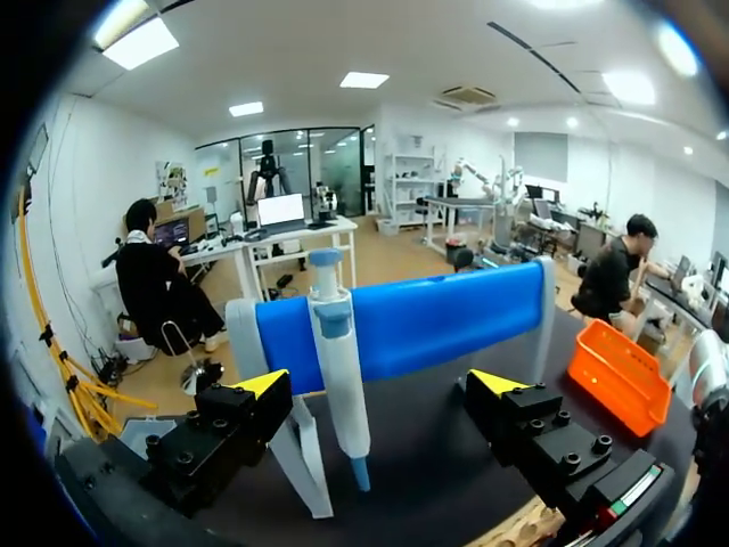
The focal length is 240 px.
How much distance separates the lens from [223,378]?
1.299m

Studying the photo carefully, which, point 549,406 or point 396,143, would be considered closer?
point 549,406

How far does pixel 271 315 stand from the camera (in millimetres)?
143

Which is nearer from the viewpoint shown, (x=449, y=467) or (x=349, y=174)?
(x=449, y=467)

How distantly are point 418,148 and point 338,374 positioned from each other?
493.3 cm

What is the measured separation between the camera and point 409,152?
4160 millimetres

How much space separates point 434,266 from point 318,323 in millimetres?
2913

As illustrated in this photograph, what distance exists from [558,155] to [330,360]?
602.5cm

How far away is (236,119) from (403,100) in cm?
335.5

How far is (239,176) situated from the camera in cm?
441.2

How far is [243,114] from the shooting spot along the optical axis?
3291mm

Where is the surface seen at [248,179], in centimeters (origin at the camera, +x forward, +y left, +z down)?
(455.9, 288.6, -240.2)

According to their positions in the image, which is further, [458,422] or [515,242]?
[515,242]

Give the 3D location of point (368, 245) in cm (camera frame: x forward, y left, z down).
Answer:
(363.9, 11.8, -60.3)

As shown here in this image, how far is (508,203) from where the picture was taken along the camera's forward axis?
2567 mm

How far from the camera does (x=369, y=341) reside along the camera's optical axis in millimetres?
165

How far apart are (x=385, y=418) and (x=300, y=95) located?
4.485 m

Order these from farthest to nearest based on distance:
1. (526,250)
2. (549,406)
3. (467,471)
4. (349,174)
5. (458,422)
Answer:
1. (349,174)
2. (526,250)
3. (458,422)
4. (467,471)
5. (549,406)

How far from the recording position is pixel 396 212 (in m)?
4.362

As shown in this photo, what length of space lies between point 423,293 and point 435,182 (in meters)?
4.960

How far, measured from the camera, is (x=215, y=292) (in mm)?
2433

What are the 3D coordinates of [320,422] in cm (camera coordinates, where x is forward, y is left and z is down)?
(33.5, 8.9, 21.8)

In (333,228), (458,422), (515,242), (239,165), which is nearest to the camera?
(458,422)
